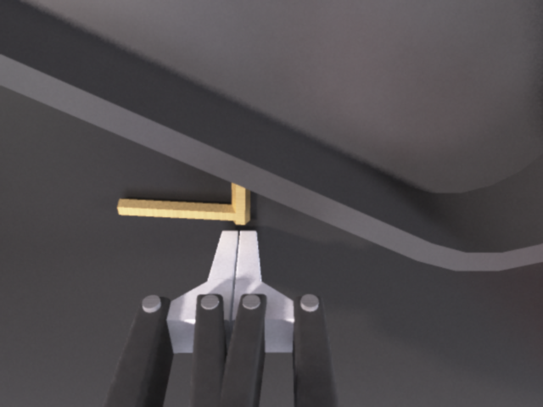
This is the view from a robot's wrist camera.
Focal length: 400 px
The hex key at column 193, row 208 appears at a camera distance of 5 in.
The distance of the hex key at column 193, row 208 from the surface at column 366, row 381 is about 5 in.
Looking at the surface at column 86, row 309 and the surface at column 385, row 38, the camera sits closer to the surface at column 385, row 38.
The surface at column 142, row 163 sits 5 in from the camera.
